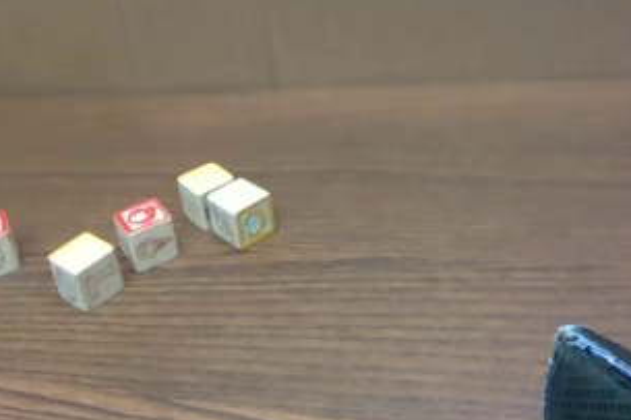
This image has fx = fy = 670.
> Can I get the width of the pale block at (83,261) (cm)?
4.1 cm
> Please tell me the depth of the pale block at (83,261) as seen from the camera. (in cm)
39.3 cm
